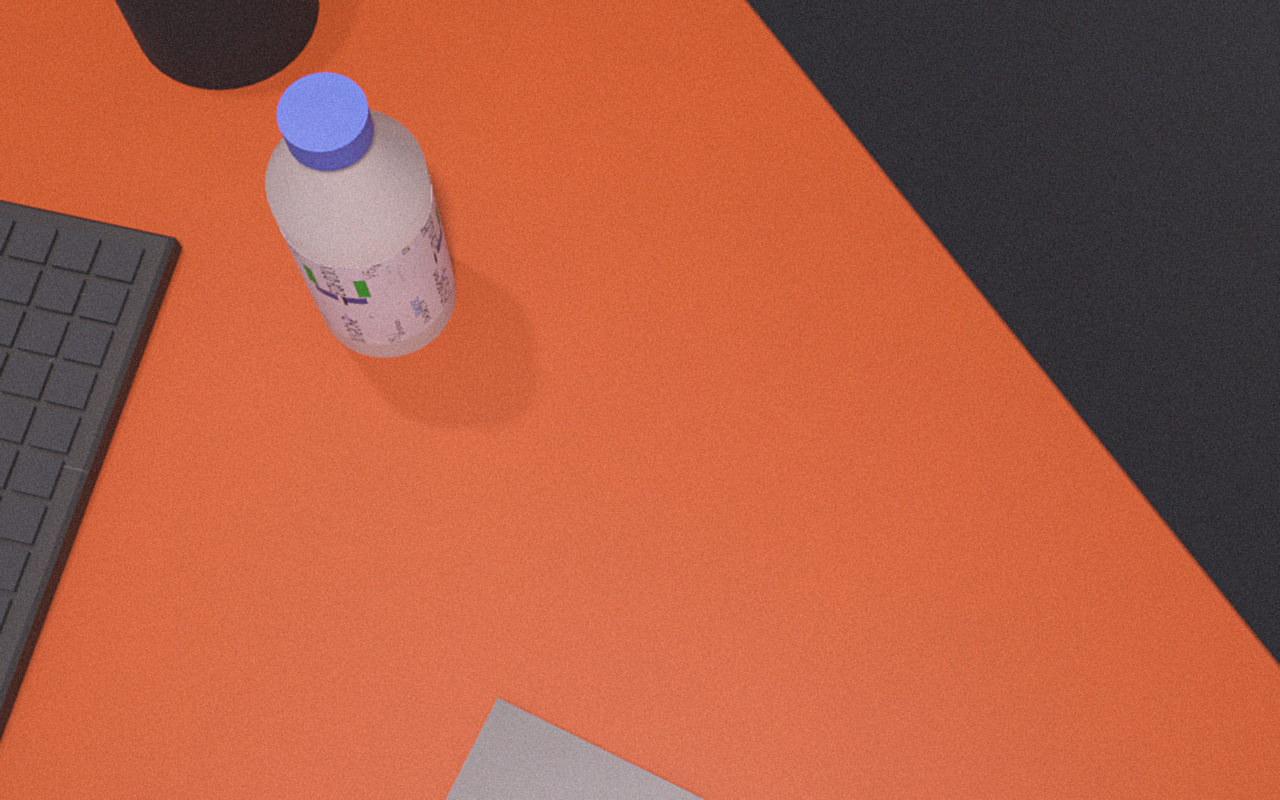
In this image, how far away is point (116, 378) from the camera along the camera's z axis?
23.50 inches

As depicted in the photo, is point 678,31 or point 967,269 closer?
point 678,31

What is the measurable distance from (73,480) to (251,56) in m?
0.20

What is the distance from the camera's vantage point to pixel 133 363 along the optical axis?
0.60 meters

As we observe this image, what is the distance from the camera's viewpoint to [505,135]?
65.3cm

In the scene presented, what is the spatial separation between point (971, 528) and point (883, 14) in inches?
24.01

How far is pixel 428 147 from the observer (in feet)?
2.13

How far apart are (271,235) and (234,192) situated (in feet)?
0.09

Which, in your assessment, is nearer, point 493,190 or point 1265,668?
point 1265,668

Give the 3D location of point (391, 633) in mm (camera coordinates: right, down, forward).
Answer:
(-97, 91, 577)

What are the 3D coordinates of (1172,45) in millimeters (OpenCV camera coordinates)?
(300, -199, 830)

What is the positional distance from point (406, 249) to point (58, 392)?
0.17 metres

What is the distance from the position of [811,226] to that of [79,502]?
32.3 centimetres

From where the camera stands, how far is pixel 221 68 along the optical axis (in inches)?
25.32

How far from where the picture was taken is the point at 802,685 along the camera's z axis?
57.3 cm

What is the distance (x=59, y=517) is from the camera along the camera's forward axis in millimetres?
577

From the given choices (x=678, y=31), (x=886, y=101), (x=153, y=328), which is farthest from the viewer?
(x=886, y=101)

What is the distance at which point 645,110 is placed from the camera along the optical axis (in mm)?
658

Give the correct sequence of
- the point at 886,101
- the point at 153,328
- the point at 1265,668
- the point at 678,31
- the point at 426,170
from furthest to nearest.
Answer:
the point at 886,101 → the point at 678,31 → the point at 153,328 → the point at 1265,668 → the point at 426,170

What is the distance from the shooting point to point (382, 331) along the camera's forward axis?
0.59m

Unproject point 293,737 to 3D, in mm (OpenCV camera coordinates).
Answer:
(-132, 129, 563)

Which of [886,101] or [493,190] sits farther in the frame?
[886,101]

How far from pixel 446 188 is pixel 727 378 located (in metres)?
0.15
